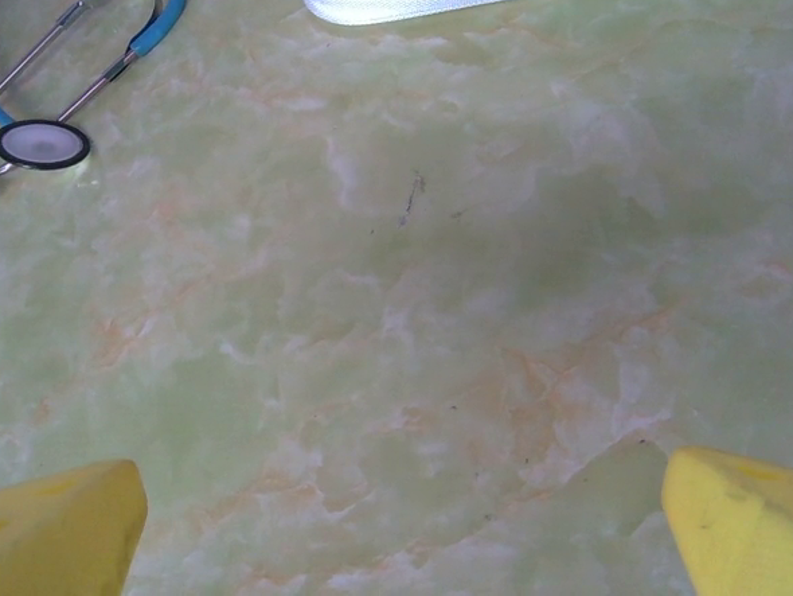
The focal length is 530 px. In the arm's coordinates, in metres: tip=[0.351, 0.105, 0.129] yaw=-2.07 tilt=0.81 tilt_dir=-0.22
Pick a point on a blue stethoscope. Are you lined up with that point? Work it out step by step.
Blue stethoscope: at (40, 144)
Spot straight below the gripper: (488, 467)
Gap right in the picture ≈ -0.233 m
Gap up in the picture ≈ 0.172 m
Picture right, in the arm's axes = (cos(yaw), sin(yaw)) = (cos(-2.07), sin(-2.07)) = (-0.479, -0.878)
Picture up, in the arm's axes = (-sin(yaw), cos(yaw)) = (0.878, -0.479)
Move = gap right × picture right + gap up × picture up = -0.233 × (-0.479, -0.878) + 0.172 × (0.878, -0.479) = (0.263, 0.122) m
New position = tip + move = (0.351, 0.105) + (0.263, 0.122) = (0.614, 0.227) m
Length of the move = √(0.263² + 0.122²) = 0.290 m
Lined up (within 0.02 m)? 0.290 ≥ 0.02, so no
